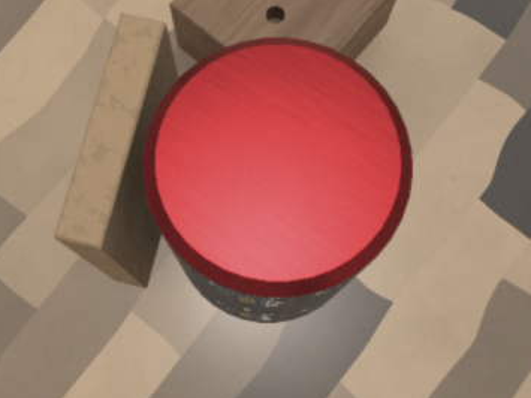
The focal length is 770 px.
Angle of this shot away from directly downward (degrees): 13
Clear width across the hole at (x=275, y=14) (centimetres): 0.7
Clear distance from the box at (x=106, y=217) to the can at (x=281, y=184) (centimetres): 0.4
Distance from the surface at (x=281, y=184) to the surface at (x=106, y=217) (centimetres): 4.9
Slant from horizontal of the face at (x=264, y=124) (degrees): 0
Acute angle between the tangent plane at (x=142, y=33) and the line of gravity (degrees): 90
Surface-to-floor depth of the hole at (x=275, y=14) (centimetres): 1.1
